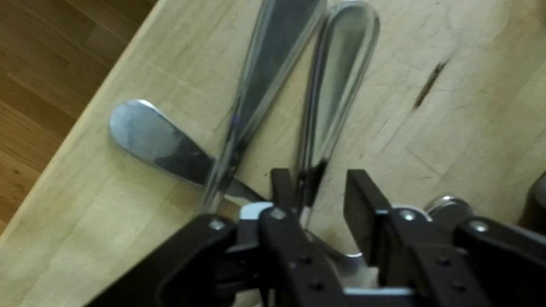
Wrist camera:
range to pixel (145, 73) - 153 millimeters.
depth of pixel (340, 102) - 170 millimeters.
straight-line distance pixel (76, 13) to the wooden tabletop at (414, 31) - 972 millimeters.
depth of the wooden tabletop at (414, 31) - 168 millimeters.
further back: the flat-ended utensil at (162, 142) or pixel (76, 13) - Pixel (76, 13).
